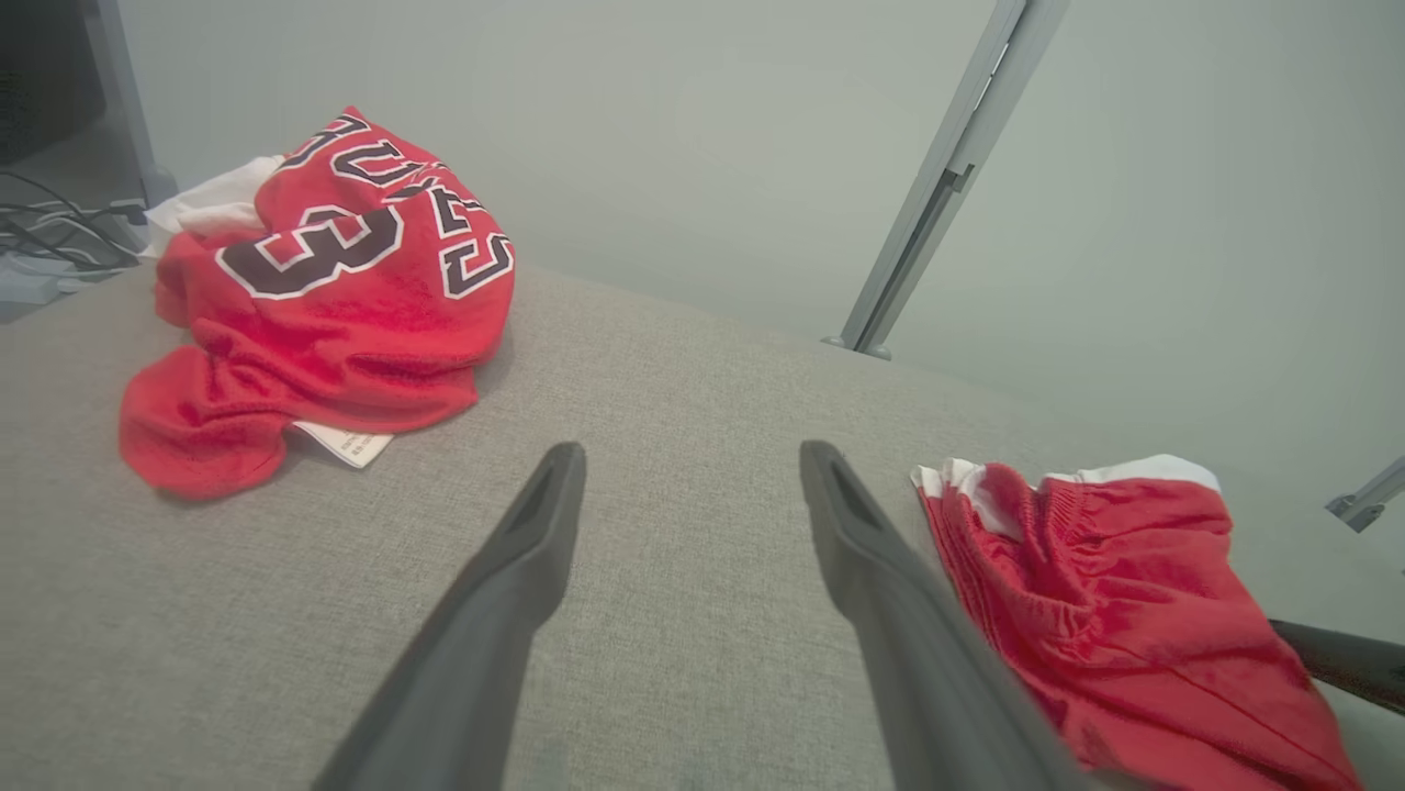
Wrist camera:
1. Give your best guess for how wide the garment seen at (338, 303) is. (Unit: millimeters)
Approximately 175 millimeters.
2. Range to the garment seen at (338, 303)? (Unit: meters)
The garment seen at (338, 303) sits about 0.243 meters away.
